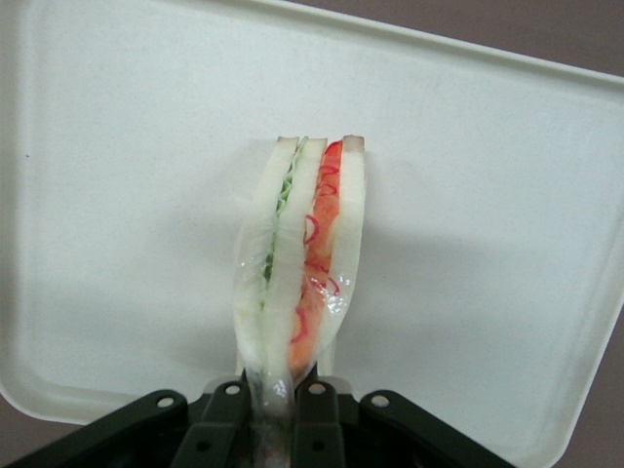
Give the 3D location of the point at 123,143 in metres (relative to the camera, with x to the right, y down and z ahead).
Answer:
(-0.109, -0.054, 0.214)

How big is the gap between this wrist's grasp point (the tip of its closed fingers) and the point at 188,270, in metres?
0.10

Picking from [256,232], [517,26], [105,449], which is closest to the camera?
[105,449]

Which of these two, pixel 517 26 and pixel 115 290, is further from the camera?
pixel 115 290

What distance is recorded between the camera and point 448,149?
0.22 meters

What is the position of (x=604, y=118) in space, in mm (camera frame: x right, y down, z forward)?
(169, -70, 220)

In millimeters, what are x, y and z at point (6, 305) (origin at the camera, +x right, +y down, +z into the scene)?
(-191, 41, 233)

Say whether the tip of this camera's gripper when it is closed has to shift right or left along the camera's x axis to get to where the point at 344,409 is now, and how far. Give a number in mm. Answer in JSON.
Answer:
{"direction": "right", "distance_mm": 21}

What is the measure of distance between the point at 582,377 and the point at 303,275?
0.24 metres

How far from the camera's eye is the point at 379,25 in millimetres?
203

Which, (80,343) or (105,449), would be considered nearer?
(105,449)

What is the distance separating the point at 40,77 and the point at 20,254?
0.10m

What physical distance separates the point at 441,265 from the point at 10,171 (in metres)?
0.26

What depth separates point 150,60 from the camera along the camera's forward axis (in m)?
0.20

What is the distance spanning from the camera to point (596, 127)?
221mm

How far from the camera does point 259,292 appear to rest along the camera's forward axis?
0.13 m

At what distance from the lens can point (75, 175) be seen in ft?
0.71

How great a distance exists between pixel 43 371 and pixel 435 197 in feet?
0.90

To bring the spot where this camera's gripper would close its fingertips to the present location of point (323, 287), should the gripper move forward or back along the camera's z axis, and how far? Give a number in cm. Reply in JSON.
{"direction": "back", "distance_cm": 3.2}

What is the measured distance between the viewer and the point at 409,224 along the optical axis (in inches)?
9.06

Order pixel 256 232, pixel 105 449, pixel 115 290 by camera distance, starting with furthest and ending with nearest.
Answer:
pixel 115 290
pixel 256 232
pixel 105 449

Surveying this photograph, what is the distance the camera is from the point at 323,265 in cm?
13.5

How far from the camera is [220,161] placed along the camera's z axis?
0.716ft

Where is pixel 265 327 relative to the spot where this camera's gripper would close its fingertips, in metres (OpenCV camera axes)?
(-0.004, -0.023, -0.039)

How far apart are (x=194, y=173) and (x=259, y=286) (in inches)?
4.57

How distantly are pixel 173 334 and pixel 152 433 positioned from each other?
0.492 feet

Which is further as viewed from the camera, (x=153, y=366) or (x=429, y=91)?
(x=153, y=366)
